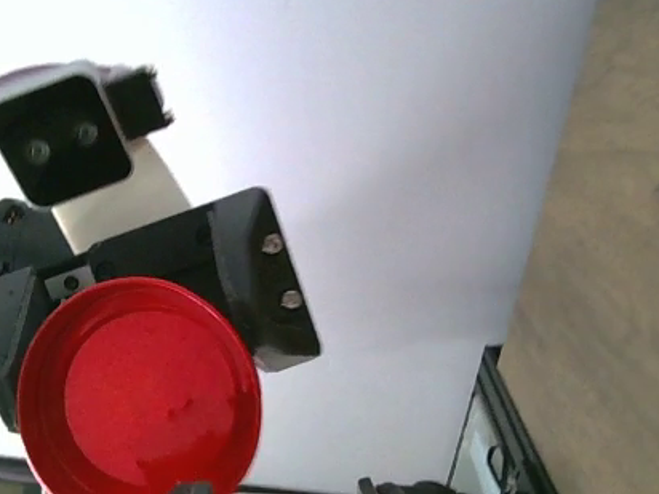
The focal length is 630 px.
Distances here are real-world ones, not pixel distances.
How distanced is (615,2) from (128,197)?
20.37 inches

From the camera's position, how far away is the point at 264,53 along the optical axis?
0.693 m

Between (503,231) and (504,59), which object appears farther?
(503,231)

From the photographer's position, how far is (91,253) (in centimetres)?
22.6

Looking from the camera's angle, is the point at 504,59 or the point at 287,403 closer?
the point at 504,59

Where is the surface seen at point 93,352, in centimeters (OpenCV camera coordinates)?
(-6.5, 2.9, 16.5)

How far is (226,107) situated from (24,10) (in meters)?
0.241

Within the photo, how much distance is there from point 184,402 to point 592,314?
1.546 feet

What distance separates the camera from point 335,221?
2.502ft

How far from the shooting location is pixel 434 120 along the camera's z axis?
0.723 metres

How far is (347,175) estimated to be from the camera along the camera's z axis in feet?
2.437

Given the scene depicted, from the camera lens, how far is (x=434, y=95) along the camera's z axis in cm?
71.3

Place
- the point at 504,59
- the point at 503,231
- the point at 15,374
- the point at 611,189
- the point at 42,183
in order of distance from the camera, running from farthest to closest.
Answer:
the point at 503,231, the point at 504,59, the point at 611,189, the point at 42,183, the point at 15,374

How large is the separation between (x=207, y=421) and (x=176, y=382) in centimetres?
1.3

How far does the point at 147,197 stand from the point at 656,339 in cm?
37.5

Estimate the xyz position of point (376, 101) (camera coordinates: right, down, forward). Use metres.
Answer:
(0.051, -0.161, 0.714)

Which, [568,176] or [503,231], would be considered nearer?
[568,176]

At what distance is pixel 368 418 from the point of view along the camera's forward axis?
2.873 feet

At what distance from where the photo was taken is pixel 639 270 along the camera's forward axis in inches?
19.28

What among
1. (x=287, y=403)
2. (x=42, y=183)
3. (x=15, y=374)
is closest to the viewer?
(x=15, y=374)

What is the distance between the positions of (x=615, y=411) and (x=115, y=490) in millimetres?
439

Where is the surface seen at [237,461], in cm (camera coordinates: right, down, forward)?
(-2.4, 5.6, 15.8)

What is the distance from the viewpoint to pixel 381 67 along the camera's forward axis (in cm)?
70.2
